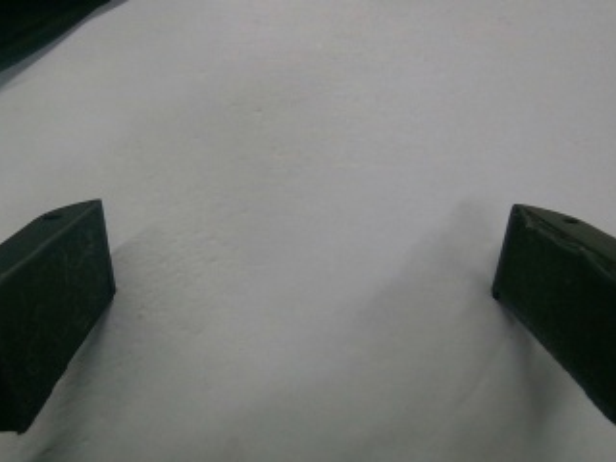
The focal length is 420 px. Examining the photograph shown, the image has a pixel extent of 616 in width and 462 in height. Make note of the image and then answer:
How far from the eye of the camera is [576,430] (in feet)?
0.305

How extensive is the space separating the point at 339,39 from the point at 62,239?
0.346 feet

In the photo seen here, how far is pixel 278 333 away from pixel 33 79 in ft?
0.340

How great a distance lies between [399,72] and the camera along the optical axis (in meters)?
0.131

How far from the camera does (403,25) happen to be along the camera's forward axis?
0.139 meters

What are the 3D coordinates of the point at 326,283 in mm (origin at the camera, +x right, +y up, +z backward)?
(4, -13, -101)

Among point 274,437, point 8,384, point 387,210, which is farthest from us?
point 387,210

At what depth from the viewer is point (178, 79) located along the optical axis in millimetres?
122

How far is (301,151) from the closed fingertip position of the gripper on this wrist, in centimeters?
2.9

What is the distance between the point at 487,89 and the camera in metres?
0.132

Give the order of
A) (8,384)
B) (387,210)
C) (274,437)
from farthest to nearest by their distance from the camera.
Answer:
(387,210) → (274,437) → (8,384)

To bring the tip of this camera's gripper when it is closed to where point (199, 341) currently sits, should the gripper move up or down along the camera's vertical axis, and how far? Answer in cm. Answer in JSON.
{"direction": "down", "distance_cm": 1.8}

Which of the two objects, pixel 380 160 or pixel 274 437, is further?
pixel 380 160

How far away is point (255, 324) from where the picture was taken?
95 mm

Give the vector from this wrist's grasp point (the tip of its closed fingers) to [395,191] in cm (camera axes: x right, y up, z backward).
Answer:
(2.1, 1.7, -0.1)

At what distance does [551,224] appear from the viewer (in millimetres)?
81

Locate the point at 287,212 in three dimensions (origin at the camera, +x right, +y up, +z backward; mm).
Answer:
(-5, 5, -107)

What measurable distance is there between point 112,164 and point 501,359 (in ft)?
0.353

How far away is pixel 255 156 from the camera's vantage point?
113 millimetres

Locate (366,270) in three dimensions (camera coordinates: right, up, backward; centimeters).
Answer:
(1.4, -1.0, -10.3)

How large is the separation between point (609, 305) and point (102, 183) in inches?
4.31

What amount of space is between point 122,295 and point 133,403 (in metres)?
0.024

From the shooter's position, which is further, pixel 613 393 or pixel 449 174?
pixel 449 174

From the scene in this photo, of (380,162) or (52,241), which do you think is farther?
(380,162)

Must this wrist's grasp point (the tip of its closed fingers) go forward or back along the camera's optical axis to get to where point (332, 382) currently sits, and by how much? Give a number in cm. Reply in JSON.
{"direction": "back", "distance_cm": 2.2}

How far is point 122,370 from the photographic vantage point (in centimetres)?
8.7
